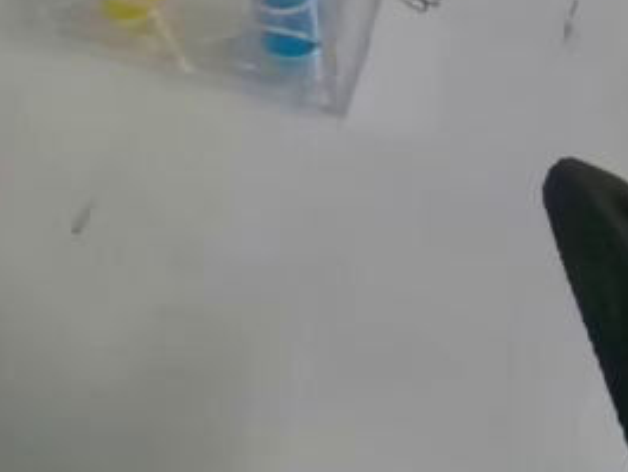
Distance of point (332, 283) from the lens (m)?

0.328m

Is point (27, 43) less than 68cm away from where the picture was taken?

Yes

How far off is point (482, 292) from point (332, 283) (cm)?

6.0cm

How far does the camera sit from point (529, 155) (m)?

0.337m

